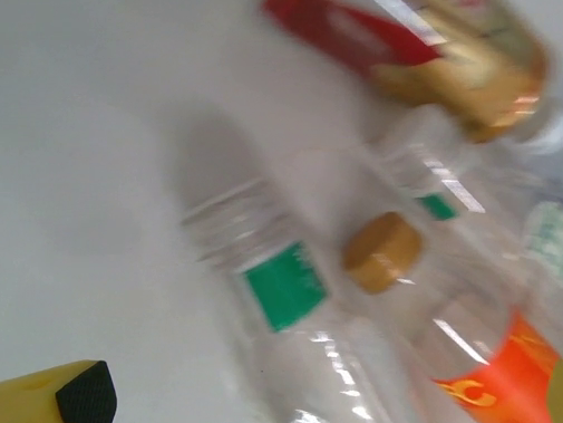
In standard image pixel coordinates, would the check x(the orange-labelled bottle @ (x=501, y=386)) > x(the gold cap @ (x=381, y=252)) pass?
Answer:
Yes
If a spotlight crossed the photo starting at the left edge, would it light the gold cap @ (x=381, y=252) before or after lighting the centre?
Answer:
After
